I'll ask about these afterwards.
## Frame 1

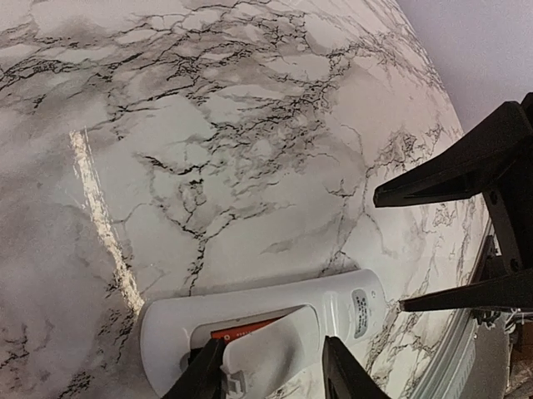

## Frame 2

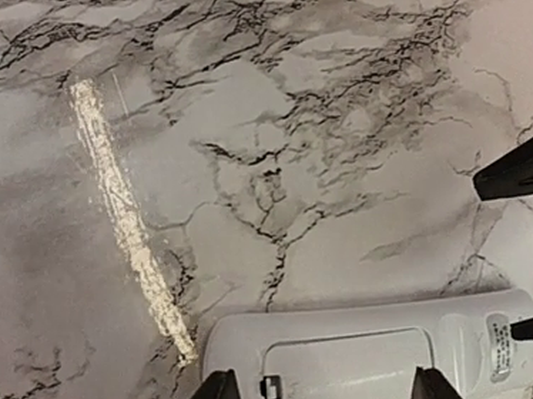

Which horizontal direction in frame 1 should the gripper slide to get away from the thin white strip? Right.
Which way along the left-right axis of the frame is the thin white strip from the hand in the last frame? Left.
